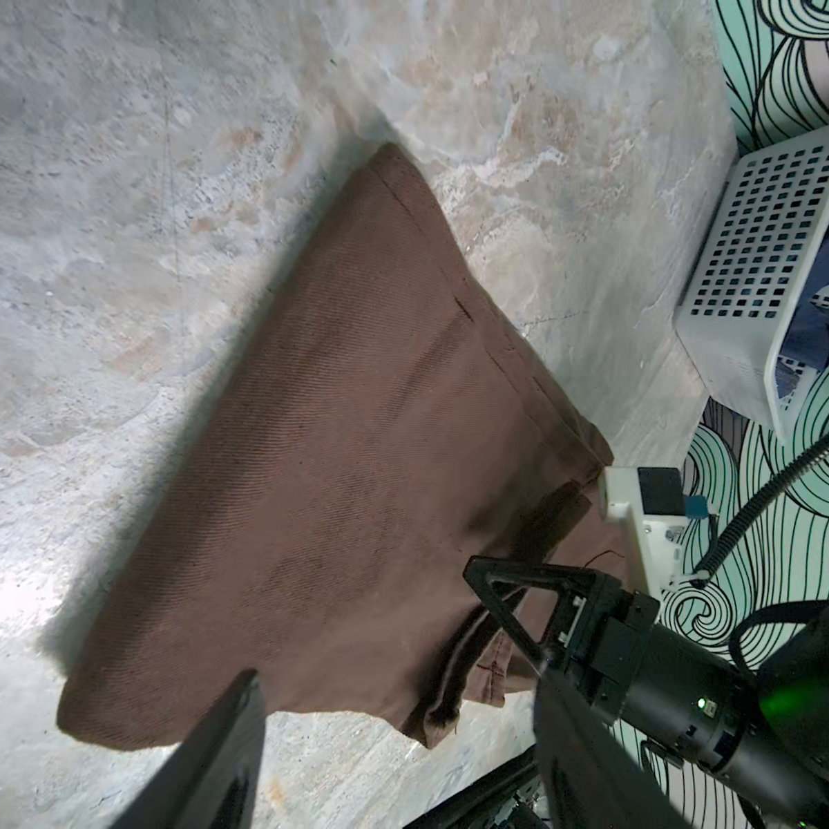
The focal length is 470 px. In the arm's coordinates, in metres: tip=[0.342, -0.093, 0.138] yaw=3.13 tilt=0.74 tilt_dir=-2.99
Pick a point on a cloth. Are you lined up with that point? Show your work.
Cloth: at (397, 447)
Spot straight below the gripper: (185, 484)
Gap right in the picture ≈ 0.108 m
Gap up in the picture ≈ -0.017 m, after correcting for the viewing angle (in raw pixels, the point is above the landing spot)
Picture right, in the arm's axes = (cos(yaw), sin(yaw)) = (cos(3.13), sin(3.13)) = (-1.000, 0.012)
Picture up, in the arm's axes = (-sin(yaw), cos(yaw)) = (-0.012, -1.000)
Move = gap right × picture right + gap up × picture up = 0.108 × (-1.000, 0.012) + (-0.017) × (-0.012, -1.000) = (-0.108, 0.018) m
Goal = tip + move = (0.342, -0.093) + (-0.108, 0.018) = (0.234, -0.075) m
Length of the move = √((-0.108)² + 0.018²) = 0.109 m
Lined up (within 0.02 m)? 0.109 ≥ 0.02, so no
